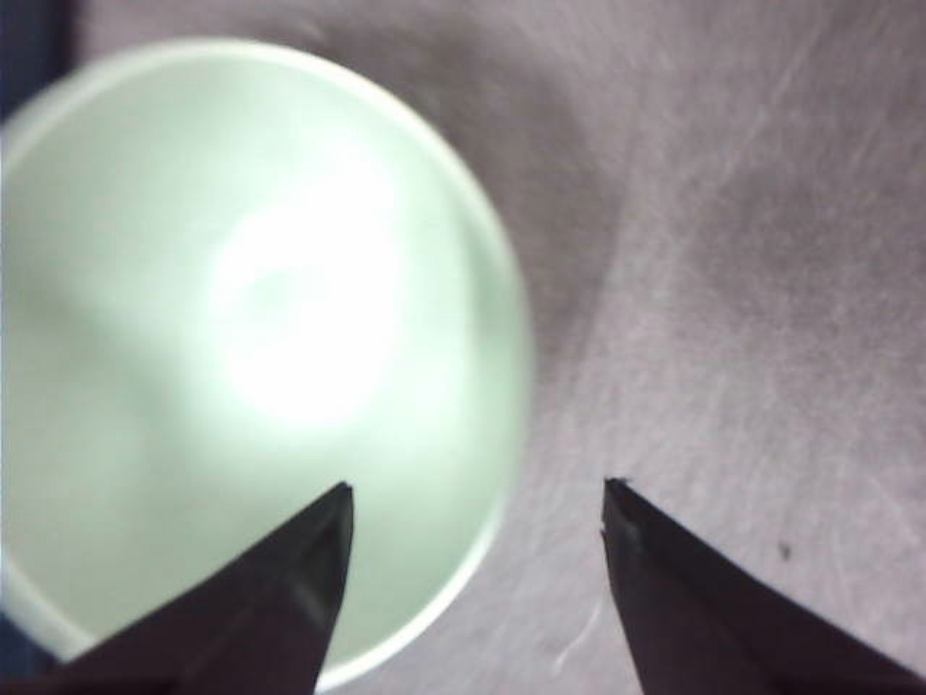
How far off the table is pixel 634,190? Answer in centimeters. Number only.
0.0
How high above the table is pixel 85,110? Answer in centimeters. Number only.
4.9
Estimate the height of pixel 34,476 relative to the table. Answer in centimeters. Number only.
3.9
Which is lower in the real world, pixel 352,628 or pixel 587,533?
pixel 587,533
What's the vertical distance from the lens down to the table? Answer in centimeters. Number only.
18.1
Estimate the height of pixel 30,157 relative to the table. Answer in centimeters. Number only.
4.9
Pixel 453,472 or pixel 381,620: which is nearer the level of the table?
pixel 453,472
